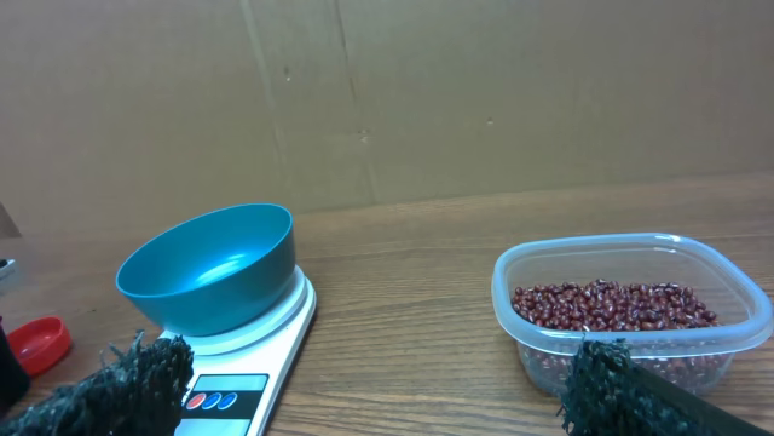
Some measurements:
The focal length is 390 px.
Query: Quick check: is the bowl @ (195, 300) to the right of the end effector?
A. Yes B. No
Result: B
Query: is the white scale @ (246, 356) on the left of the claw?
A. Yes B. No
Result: A
